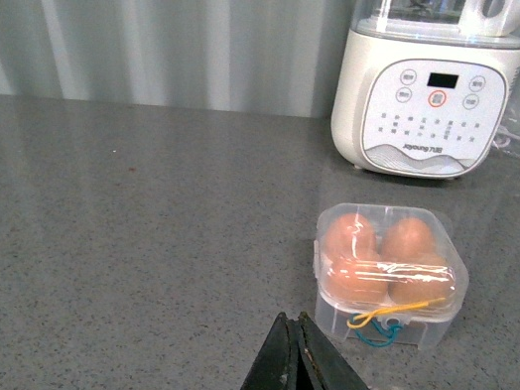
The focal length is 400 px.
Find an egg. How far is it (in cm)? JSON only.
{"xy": [426, 280], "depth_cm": 26.3}
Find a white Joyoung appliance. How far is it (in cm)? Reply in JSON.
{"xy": [431, 68], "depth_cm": 43.9}
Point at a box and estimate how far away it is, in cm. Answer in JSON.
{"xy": [391, 272], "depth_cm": 27.6}
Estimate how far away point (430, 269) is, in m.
0.26
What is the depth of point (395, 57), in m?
0.45
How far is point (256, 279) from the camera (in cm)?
34.8
